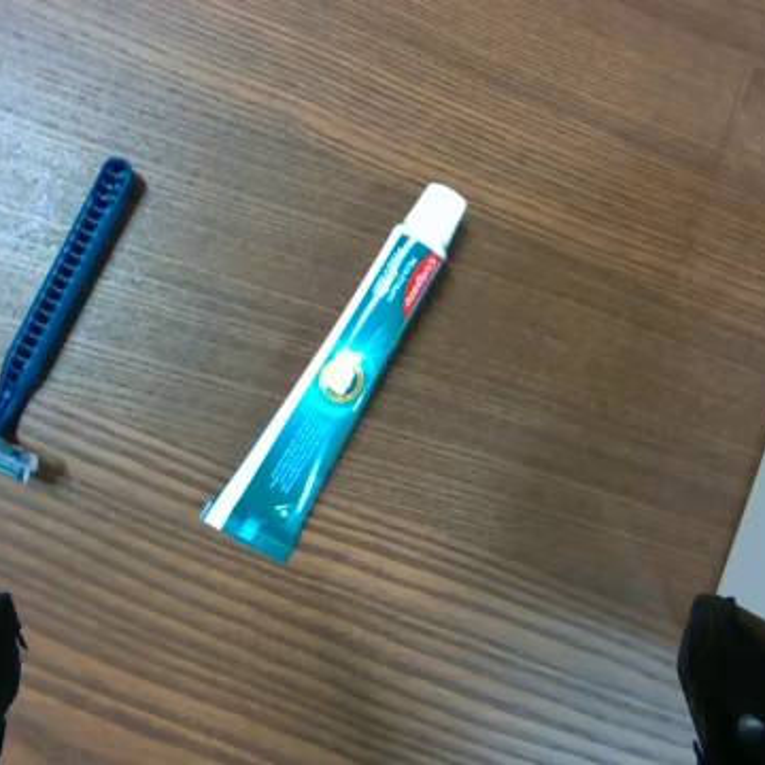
Find the depth of the toothpaste tube located at (256, 511). Give it in cm.
Answer: 24.4
Tell me the sideways offset of the toothpaste tube located at (256, 511) relative to the end effector. Give it in cm.
Answer: left 3.4
